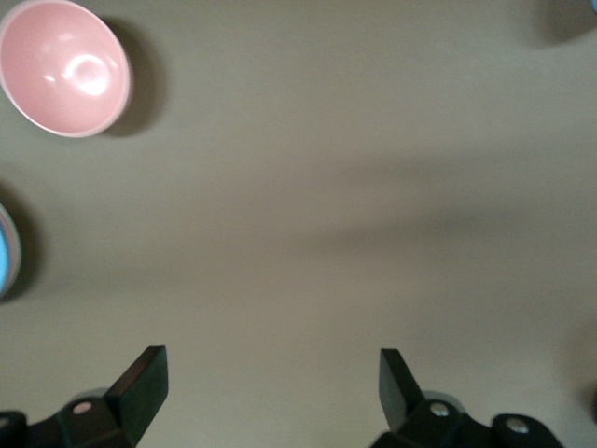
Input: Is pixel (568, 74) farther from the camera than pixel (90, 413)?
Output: Yes
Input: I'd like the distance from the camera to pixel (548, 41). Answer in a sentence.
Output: The depth is 433 millimeters.
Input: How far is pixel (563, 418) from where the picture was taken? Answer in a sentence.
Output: It's 592 millimeters away.
